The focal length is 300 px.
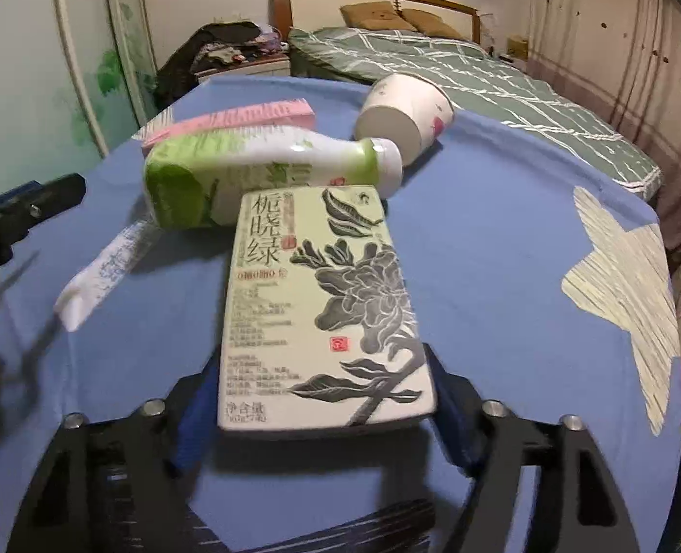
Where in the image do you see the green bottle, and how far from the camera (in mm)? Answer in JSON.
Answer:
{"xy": [248, 179], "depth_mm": 145}

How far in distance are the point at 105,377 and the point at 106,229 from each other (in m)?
0.13

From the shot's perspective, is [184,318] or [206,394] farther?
[184,318]

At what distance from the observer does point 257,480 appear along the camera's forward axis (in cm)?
9.6

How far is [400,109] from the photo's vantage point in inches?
7.30

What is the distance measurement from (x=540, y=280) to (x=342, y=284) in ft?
0.45

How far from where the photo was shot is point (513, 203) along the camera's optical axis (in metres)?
0.20

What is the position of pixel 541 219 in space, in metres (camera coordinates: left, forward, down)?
(-0.161, 0.197, -0.045)

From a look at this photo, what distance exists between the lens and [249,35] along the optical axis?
134.7cm

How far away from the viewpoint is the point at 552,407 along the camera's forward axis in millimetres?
113

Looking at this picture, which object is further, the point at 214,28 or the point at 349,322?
the point at 214,28

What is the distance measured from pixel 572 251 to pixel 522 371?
12.1 centimetres

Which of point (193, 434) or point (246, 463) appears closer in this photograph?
point (193, 434)

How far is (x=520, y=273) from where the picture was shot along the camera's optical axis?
0.16 m

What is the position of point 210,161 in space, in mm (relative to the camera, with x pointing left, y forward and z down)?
(66, 136, -59)

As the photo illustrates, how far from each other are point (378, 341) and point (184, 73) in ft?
6.69

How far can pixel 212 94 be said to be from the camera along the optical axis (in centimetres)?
31.5

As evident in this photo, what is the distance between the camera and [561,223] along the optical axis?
19.6 cm

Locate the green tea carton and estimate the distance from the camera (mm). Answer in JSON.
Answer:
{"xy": [321, 305], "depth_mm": 109}
